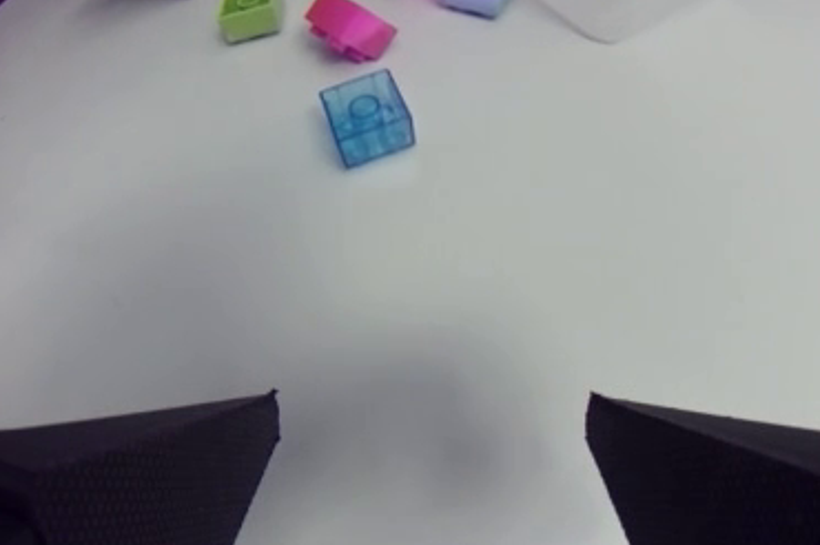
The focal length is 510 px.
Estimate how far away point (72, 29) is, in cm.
28.3
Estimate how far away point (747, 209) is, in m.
0.19
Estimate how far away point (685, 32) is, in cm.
23.8
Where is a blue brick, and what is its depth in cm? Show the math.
Pixel: (366, 120)
Endpoints: (331, 131), (405, 105)
Apparent size = sqrt((405 - 331)^2 + (131 - 105)^2) = 78 px
True size ≈ 3.2 cm
Distance from the camera = focal length * true size / apparent size = 510 * 3.2 / 78 = 20.9 cm
